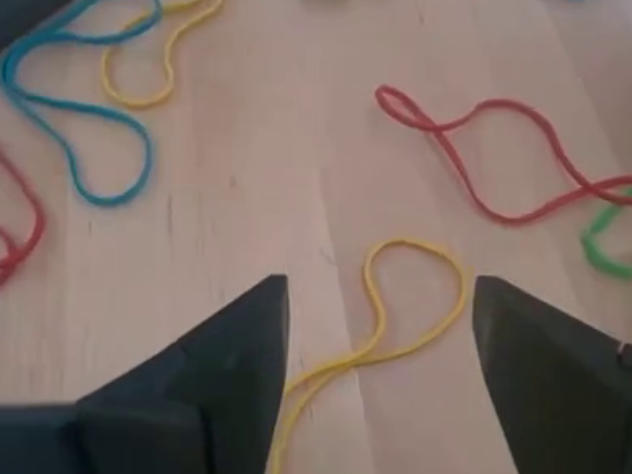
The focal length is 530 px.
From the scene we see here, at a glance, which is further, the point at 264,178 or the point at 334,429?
the point at 264,178

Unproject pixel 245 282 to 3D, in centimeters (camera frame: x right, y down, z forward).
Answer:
(-2.5, 1.6, 19.1)

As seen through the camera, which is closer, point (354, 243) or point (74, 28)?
point (354, 243)

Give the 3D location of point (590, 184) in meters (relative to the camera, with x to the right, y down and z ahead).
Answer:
(0.121, -0.023, 0.227)

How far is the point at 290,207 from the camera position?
20.5cm

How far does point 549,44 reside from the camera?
0.261 meters

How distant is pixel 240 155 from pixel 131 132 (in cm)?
4.3

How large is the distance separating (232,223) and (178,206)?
0.069 feet

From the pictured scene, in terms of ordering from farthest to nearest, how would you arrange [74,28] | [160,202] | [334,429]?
[74,28] → [160,202] → [334,429]

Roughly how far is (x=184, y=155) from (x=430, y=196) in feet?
0.327

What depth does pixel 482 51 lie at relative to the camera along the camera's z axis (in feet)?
0.830

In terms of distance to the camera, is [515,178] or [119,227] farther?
[515,178]

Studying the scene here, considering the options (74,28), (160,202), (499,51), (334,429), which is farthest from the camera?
(499,51)

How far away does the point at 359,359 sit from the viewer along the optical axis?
18.5cm

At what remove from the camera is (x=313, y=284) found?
0.636 feet

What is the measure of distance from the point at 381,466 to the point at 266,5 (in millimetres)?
202

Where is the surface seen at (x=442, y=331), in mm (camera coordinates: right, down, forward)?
(46, 34, 193)

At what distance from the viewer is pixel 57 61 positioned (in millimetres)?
217

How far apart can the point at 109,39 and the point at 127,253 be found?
97 mm

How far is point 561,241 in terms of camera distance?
0.706ft

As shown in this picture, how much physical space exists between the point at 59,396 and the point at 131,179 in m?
0.079

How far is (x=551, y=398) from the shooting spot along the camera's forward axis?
76 millimetres

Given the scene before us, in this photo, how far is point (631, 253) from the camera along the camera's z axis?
0.217 meters
